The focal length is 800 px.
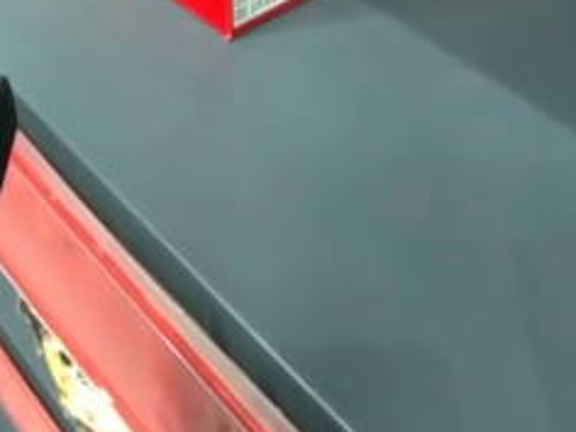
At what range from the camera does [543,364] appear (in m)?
0.203

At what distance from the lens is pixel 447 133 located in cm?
25.0

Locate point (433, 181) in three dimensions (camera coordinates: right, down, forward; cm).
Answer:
(4.3, -1.1, 23.8)

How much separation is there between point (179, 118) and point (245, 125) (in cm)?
2.1

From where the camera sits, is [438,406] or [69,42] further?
[69,42]

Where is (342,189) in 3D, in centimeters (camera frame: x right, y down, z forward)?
(1.6, -0.8, 23.6)

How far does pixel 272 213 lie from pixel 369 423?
0.065 meters

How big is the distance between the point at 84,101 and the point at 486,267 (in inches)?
5.37

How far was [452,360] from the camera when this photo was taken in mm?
204

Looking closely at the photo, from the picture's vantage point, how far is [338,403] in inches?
7.77

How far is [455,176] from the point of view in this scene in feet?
0.784

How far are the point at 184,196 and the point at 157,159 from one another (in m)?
0.017

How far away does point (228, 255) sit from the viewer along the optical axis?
222 millimetres

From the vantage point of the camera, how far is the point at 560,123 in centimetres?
25.4

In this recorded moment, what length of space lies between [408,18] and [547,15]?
0.051 metres

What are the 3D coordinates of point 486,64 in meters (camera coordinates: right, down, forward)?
(0.068, -0.052, 0.270)

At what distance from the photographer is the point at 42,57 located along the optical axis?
270 mm

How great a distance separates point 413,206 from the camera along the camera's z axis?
0.232 metres

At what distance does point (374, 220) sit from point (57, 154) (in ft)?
0.333
